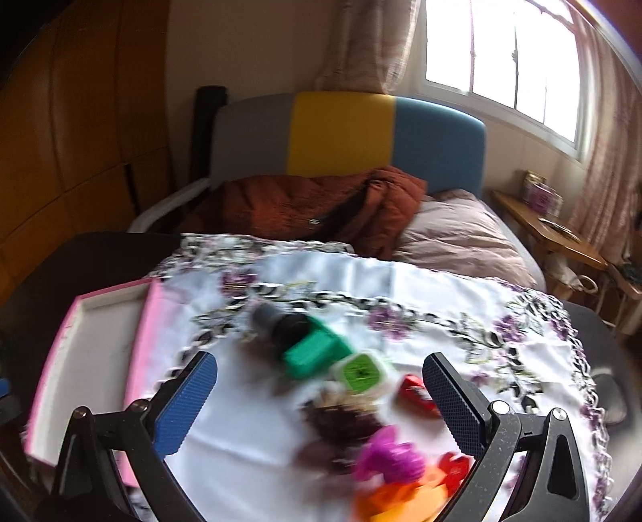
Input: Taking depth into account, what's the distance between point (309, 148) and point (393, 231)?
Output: 48.7 cm.
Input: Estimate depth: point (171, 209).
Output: 77.4 cm.
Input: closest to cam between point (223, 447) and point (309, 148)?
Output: Point (223, 447).
